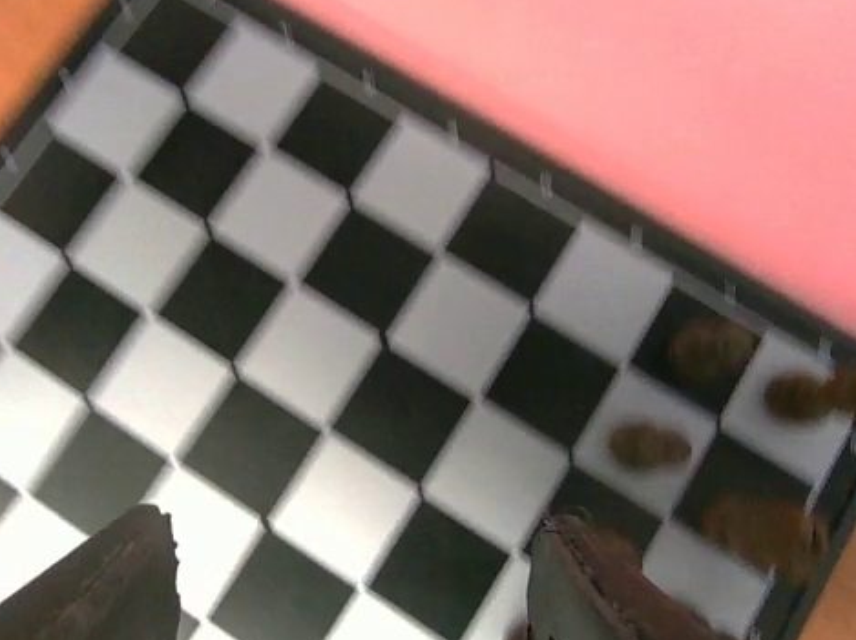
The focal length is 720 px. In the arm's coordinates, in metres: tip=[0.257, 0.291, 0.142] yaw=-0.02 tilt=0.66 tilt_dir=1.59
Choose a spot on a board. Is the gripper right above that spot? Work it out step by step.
Board: pixel (247, 287)
Spot straight below the gripper: (370, 498)
Gap right in the picture ≈ -0.038 m
Gap up in the picture ≈ 0.061 m
Picture right, in the arm's axes = (cos(yaw), sin(yaw)) = (cos(-0.02), sin(-0.02)) = (1.000, -0.020)
Picture up, in the arm's axes = (-sin(yaw), cos(yaw)) = (0.020, 1.000)
Move = gap right * picture right + gap up * picture up = -0.038 * (1.000, -0.020) + 0.061 * (0.020, 1.000) = (-0.037, 0.062) m
Goal = tip + move = (0.257, 0.291) + (-0.037, 0.062) = (0.220, 0.353) m
Length of the move = sqrt((-0.037)^2 + 0.062^2) = 0.072 m
Lined up (within 0.02 m)? 0.072 >= 0.02, so no
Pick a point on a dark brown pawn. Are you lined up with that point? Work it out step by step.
Dark brown pawn: pixel (794, 396)
Spot straight below the gripper: (370, 498)
Gap right in the picture ≈ 0.119 m
Gap up in the picture ≈ 0.029 m
Picture right, in the arm's axes = (cos(yaw), sin(yaw)) = (cos(-0.02), sin(-0.02)) = (1.000, -0.020)
Picture up, in the arm's axes = (-sin(yaw), cos(yaw)) = (0.020, 1.000)
Move = gap right * picture right + gap up * picture up = 0.119 * (1.000, -0.020) + 0.029 * (0.020, 1.000) = (0.120, 0.027) m
Goal = tip + move = (0.257, 0.291) + (0.120, 0.027) = (0.377, 0.318) m
Length of the move = sqrt(0.120^2 + 0.027^2) = 0.123 m
Lined up (within 0.02 m)? 0.123 >= 0.02, so no
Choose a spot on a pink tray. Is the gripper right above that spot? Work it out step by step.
Pink tray: pixel (712, 44)
Spot straight below the gripper: (370, 498)
Gap right in the picture ≈ 0.116 m
Gap up in the picture ≈ 0.151 m
Picture right, in the arm's axes = (cos(yaw), sin(yaw)) = (cos(-0.02), sin(-0.02)) = (1.000, -0.020)
Picture up, in the arm's axes = (-sin(yaw), cos(yaw)) = (0.020, 1.000)
Move = gap right * picture right + gap up * picture up = 0.116 * (1.000, -0.020) + 0.151 * (0.020, 1.000) = (0.119, 0.149) m
Goal = tip + move = (0.257, 0.291) + (0.119, 0.149) = (0.376, 0.440) m
Length of the move = sqrt(0.119^2 + 0.149^2) = 0.191 m
Lined up (within 0.02 m)? 0.191 >= 0.02, so no
